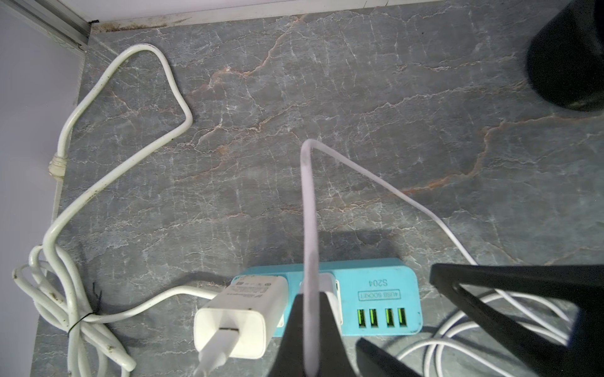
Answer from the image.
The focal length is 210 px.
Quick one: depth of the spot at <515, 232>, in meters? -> 0.189 m
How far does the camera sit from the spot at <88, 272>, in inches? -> 10.0 in
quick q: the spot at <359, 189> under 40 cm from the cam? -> Yes
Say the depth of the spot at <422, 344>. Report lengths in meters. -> 0.184 m
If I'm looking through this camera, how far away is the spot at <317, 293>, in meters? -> 0.087 m
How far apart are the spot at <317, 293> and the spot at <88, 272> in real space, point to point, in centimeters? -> 31.6 cm
